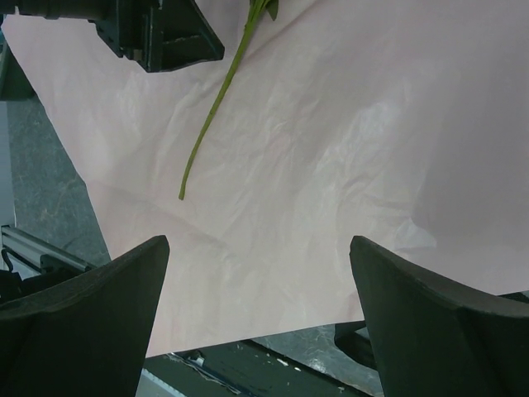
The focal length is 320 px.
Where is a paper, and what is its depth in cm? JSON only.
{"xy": [372, 117], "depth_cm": 25.1}
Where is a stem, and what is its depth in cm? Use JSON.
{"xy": [250, 26], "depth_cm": 31.4}
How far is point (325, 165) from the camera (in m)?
0.28
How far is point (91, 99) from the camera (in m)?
0.47
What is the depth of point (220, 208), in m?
0.36
